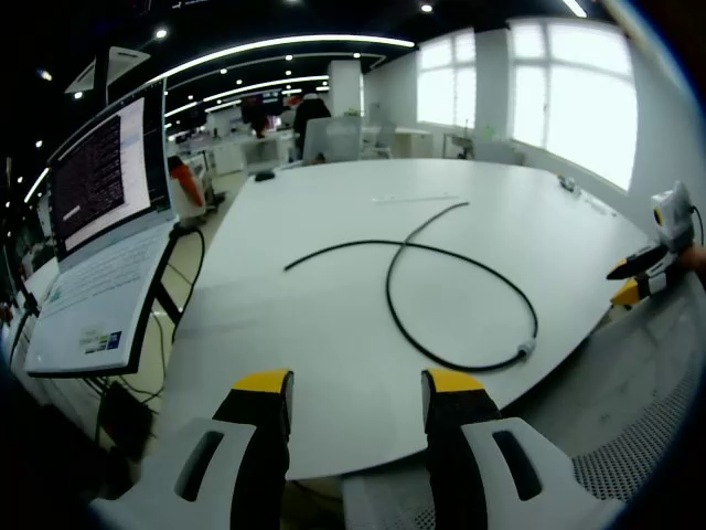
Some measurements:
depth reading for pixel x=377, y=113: 5.015 m.
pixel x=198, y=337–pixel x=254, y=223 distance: 0.372 m.
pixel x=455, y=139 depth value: 2.842 m.
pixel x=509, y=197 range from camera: 0.743 m.
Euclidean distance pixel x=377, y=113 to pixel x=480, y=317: 6.190 m.
